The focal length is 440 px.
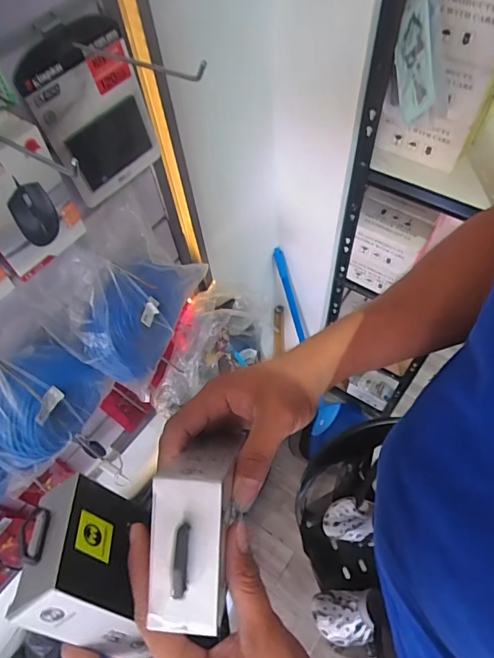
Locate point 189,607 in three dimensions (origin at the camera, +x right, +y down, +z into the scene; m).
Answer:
(-0.030, 0.147, 0.228)

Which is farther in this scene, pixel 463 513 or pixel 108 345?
pixel 108 345

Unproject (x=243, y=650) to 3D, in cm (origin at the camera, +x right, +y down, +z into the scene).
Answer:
(-0.2, 18.4, 24.8)

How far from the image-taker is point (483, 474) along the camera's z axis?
8.14 inches

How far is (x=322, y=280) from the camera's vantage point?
1.16 metres

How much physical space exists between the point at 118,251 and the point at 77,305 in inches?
3.51

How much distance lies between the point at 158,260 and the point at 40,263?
19.8 centimetres

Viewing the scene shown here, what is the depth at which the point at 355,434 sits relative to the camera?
1023mm

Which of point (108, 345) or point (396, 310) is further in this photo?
point (108, 345)

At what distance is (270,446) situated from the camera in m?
0.30

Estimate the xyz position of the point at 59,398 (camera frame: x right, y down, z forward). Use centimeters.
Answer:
(-24.9, 9.2, 57.5)

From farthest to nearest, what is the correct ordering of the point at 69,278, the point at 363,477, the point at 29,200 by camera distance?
1. the point at 363,477
2. the point at 69,278
3. the point at 29,200

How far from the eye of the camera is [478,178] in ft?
2.59

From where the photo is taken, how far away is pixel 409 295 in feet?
1.15

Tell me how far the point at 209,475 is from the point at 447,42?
0.72 m

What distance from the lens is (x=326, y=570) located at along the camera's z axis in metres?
1.18

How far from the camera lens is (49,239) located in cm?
46.5

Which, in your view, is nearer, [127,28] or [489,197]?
[127,28]

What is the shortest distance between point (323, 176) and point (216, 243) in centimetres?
30.4

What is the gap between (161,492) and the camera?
0.772ft

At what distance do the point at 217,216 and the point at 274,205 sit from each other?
0.14m

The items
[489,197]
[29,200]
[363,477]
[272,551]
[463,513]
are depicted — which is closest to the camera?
[463,513]

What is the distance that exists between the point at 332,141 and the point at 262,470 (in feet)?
2.45
